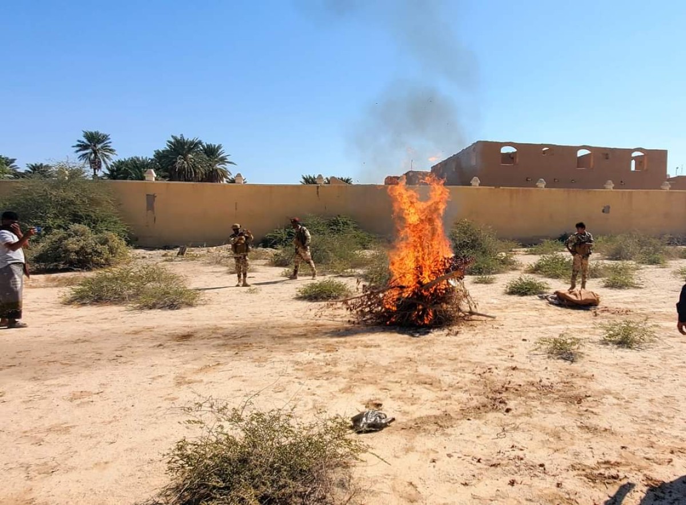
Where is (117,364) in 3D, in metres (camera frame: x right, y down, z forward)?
(-2.58, 1.28, 4.78)

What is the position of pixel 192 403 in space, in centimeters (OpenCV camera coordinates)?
(-135, 136, 375)

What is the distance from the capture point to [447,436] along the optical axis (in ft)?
10.5

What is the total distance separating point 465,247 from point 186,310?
1007cm

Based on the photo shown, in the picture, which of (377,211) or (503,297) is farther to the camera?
(377,211)

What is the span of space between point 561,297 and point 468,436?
560 centimetres

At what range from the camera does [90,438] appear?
317 centimetres

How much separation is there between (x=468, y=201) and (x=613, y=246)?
6757 mm

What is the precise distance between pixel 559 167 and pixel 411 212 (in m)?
23.3

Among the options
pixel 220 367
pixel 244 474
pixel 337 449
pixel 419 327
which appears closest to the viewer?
pixel 244 474

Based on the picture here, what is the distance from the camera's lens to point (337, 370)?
459 centimetres

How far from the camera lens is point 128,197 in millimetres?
18375

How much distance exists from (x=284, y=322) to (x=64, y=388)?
3.25 m

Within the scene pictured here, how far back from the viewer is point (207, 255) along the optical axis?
1591 cm

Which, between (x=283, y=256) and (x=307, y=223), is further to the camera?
(x=307, y=223)

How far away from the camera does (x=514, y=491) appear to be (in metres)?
2.56

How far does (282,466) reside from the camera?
2.47 m

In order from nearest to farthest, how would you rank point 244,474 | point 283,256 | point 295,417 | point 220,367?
point 244,474
point 295,417
point 220,367
point 283,256

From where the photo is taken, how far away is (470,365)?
15.5 feet

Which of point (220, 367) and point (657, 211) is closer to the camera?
point (220, 367)

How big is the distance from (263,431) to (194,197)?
1762 centimetres

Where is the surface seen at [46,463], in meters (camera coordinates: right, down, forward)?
(-2.02, 1.43, 2.84)

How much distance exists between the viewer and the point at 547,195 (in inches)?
851
